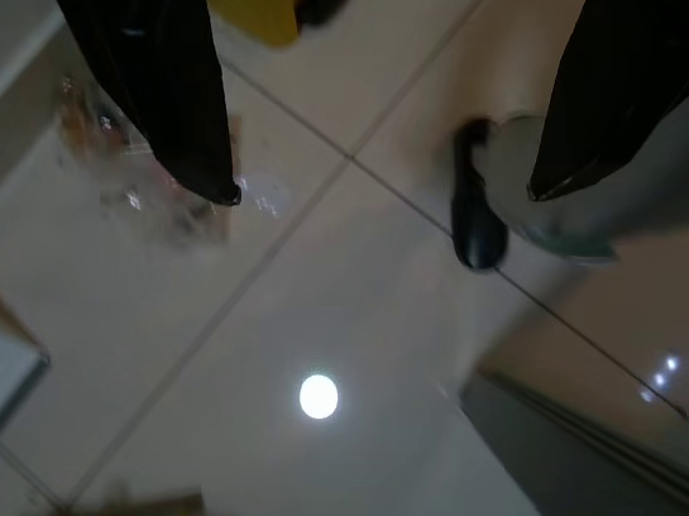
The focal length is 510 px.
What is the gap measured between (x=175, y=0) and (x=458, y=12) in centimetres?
62.6

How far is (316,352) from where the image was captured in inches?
25.20

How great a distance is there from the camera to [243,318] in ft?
2.067

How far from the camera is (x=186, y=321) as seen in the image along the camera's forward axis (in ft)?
2.040

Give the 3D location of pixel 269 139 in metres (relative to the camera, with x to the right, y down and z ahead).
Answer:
(-0.090, -0.143, 0.614)

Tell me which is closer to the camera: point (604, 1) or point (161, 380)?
point (604, 1)

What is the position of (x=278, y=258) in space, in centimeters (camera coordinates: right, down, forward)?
(-8.1, 0.0, 62.8)

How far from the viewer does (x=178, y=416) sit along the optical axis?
0.636 meters

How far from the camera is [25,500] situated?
61.4cm

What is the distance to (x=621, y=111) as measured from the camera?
0.262ft

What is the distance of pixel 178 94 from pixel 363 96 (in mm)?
582

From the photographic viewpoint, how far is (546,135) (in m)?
0.107

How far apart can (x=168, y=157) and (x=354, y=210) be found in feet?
1.811

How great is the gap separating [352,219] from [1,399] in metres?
0.460

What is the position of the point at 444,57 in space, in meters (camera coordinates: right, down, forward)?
(0.124, -0.250, 0.628)

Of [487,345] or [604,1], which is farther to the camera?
[487,345]

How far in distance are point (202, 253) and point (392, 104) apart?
0.974ft

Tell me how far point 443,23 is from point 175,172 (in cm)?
61.0

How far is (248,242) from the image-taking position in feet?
2.036

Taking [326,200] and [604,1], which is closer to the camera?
[604,1]

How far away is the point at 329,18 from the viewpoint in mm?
600
